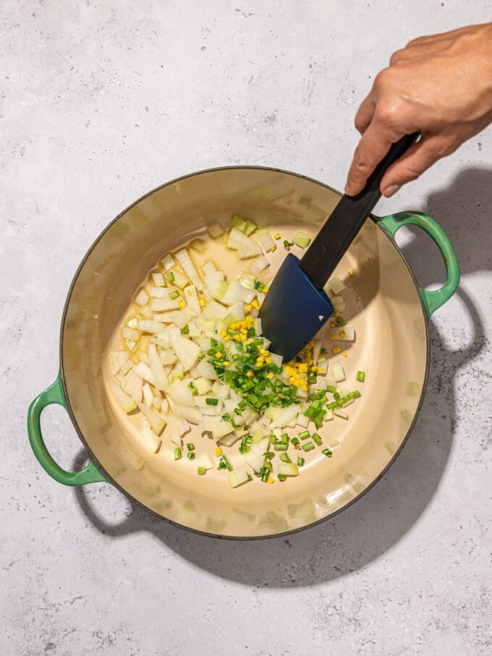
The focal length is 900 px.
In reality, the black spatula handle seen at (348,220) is 23mm wide.
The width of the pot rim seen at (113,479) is 271mm.
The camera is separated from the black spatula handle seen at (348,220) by 628mm.
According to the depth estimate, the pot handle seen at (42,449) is 667mm from the camera.
